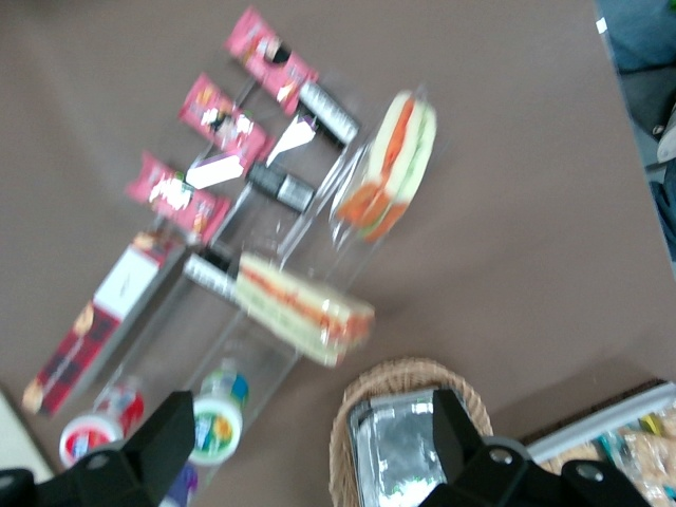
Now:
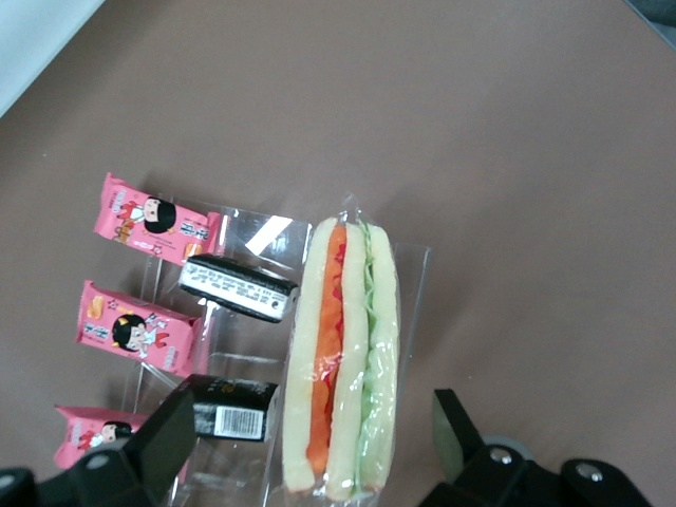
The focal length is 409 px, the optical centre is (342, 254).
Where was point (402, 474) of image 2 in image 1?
hidden
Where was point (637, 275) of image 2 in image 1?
[547, 244]
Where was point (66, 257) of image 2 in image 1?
[176, 58]
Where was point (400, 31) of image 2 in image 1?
[475, 16]
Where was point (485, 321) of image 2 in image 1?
[444, 232]
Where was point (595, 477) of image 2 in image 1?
on the gripper
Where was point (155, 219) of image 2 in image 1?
[272, 56]
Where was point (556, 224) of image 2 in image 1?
[514, 189]
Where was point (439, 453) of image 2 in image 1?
on the gripper
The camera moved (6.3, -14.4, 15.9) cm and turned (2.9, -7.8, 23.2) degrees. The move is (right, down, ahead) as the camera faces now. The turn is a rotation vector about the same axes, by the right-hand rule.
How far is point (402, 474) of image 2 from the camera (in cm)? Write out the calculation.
Match in image 1: hidden, so can't triangulate
Depth by eye ≈ 42.5 cm
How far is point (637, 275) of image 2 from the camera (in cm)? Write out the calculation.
Match in image 1: (547, 244)
Lens distortion: small
With the camera's turn undone = (547, 244) rotated by (-2.9, 7.8, -23.2) degrees = (601, 167)
Parallax in y = 167 - 275 = -108 px
Pixels from centre = 167 - 254 = -87 px
Depth = (focal length × move down - pixels from centre × move ahead) / parallax = (409 × (-14.4) - (-87) × 15.9) / (-108) = (-5889.6 - (-1383.3)) / (-108) = -4506.3 / (-108) = 41.7 cm
